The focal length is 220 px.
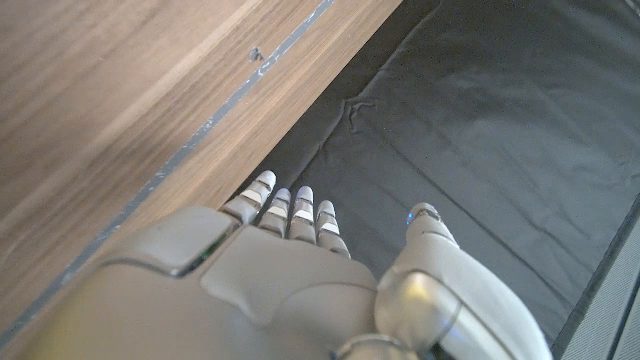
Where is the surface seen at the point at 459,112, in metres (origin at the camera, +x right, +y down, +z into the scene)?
(0.352, -0.181, 0.577)

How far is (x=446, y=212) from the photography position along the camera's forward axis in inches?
21.40

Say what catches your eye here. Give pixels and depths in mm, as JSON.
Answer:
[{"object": "dark curtain", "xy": [480, 131], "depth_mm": 579}]

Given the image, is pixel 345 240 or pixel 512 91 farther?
pixel 512 91

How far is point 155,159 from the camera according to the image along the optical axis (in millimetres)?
198

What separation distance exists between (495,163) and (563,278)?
0.321 meters

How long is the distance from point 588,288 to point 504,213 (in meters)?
0.288

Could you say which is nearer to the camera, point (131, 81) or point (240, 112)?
point (131, 81)

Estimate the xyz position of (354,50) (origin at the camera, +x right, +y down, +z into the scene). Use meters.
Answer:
(0.073, -0.303, 0.530)

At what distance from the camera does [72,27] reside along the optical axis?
3.85 inches

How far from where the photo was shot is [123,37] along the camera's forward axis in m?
0.116

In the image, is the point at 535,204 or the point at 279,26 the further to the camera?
the point at 535,204

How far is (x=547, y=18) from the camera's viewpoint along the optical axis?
2.107ft

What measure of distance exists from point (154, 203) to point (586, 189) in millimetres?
968

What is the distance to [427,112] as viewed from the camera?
565mm

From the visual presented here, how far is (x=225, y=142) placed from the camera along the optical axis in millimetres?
287

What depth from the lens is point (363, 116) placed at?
1.779ft
